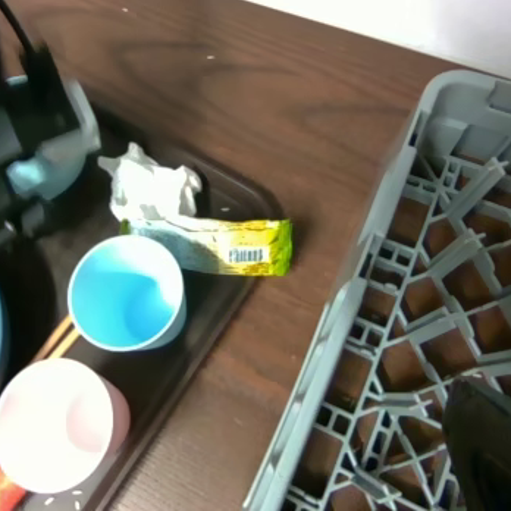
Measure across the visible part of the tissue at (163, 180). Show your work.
Real size ~ 7.3 cm
Endpoints: (113, 182), (199, 179)
Size in the image = sqrt((199 - 113)**2 + (182 - 179)**2) = 86 px
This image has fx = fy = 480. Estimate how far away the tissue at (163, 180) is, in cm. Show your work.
Distance from the camera = focal length * real size / size in the image = 480 * 7.3 / 86 = 40.7 cm
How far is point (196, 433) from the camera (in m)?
0.357
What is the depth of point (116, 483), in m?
0.350
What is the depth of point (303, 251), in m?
0.394
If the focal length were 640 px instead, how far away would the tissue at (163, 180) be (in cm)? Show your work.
Distance from the camera = focal length * real size / size in the image = 640 * 7.3 / 86 = 54.3 cm
